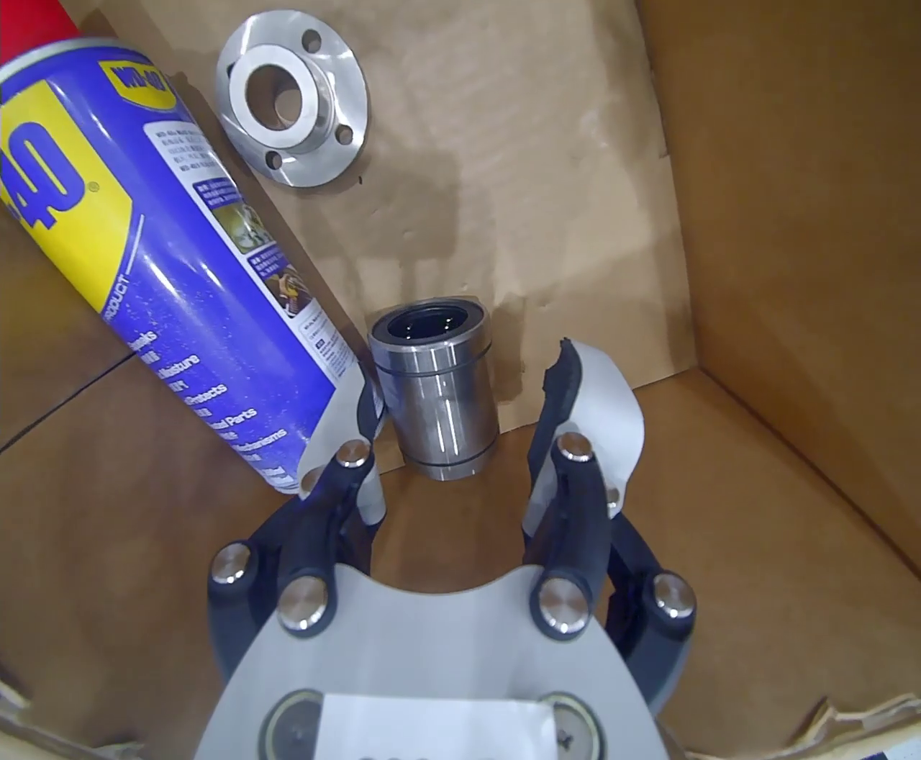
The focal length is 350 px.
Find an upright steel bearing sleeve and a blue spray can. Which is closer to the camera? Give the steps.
Upright steel bearing sleeve: pixel (439, 402), depth ≈ 14.0 cm
Blue spray can: pixel (164, 288), depth ≈ 10.3 cm
Compare the depths: 10.3 < 14.0
Closer: blue spray can
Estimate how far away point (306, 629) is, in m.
0.05
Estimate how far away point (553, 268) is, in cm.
15.8
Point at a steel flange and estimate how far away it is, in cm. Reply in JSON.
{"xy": [293, 115], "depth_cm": 12.7}
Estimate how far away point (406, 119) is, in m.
0.13
